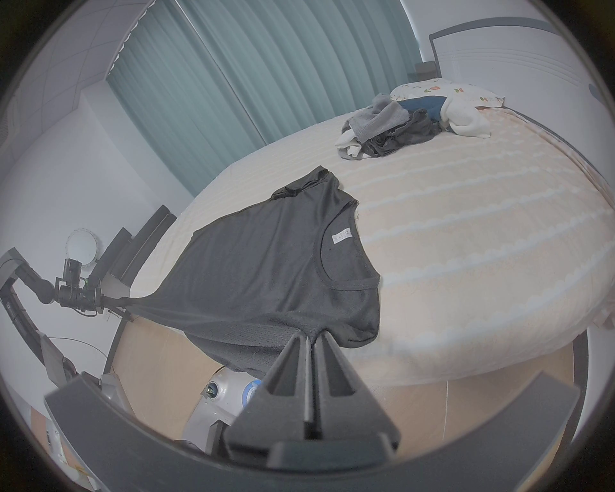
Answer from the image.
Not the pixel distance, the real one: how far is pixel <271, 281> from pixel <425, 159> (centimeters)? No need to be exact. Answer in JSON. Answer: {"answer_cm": 42}
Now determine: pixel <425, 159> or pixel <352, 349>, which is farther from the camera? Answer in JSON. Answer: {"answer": "pixel <425, 159>"}
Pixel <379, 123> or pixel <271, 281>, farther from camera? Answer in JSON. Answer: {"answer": "pixel <379, 123>"}
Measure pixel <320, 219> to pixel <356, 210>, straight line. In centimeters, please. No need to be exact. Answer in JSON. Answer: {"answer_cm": 7}
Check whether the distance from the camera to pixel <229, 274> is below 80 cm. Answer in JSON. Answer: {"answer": true}
